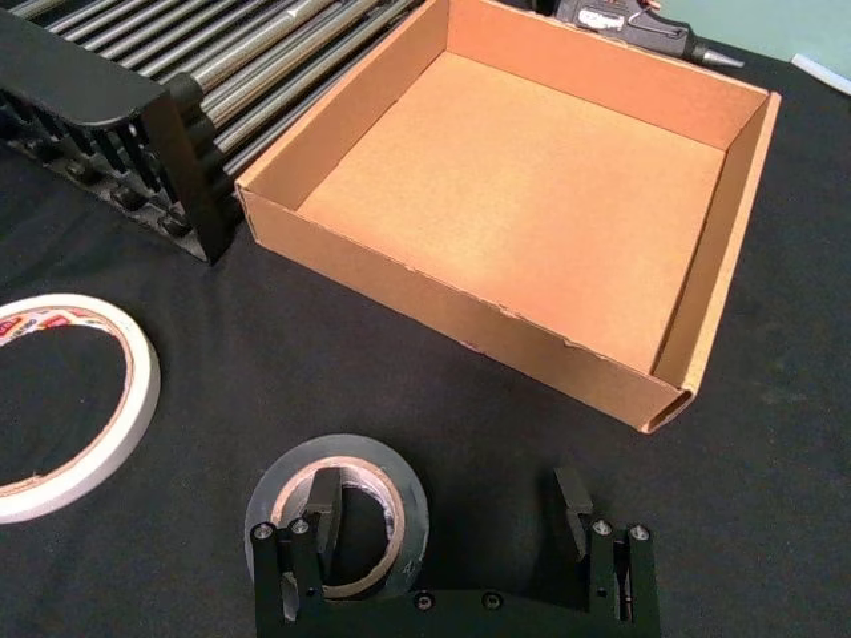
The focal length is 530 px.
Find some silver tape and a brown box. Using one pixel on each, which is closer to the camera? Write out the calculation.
Silver tape: pixel (407, 495), depth ≈ 17.6 cm
Brown box: pixel (505, 214), depth ≈ 27.0 cm
Comparison: 17.6 < 27.0
Closer: silver tape
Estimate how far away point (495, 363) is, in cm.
22.6
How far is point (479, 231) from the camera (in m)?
0.263
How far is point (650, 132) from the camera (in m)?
0.311
